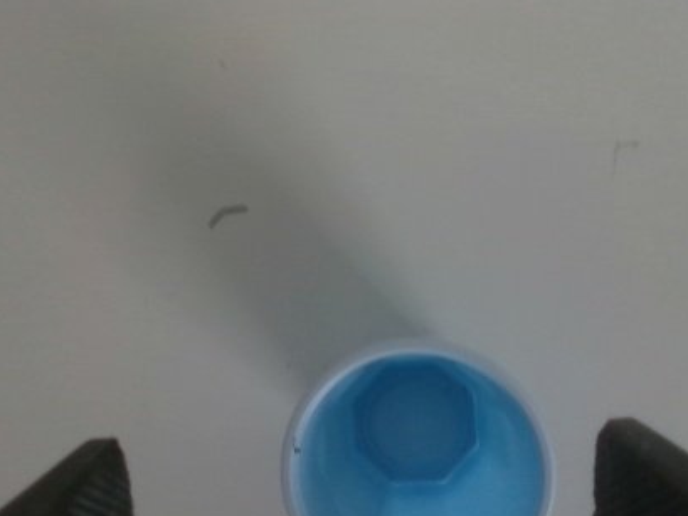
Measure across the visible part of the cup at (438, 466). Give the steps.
Actual span ≈ 7.8 cm
Edge pixels: (283, 466), (552, 466)
Apparent span = 552 - 283 = 269 px
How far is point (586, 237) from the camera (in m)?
0.28
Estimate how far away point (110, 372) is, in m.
0.29
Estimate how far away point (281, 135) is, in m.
0.29
